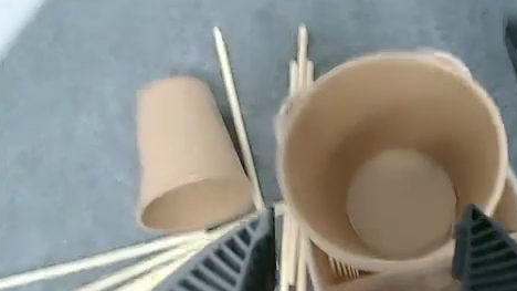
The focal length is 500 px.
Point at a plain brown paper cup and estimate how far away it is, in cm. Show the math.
Location: (185, 157)
Endpoints: (193, 77), (195, 229)
Size in the image = sqrt((195 - 193)^2 + (229 - 77)^2) = 152 px
Real size ≈ 10.0 cm
Distance = focal length * real size / size in the image = 500 * 10.0 / 152 = 32.9 cm
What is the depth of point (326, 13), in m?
0.34
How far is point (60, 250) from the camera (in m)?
0.32
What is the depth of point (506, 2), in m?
0.33
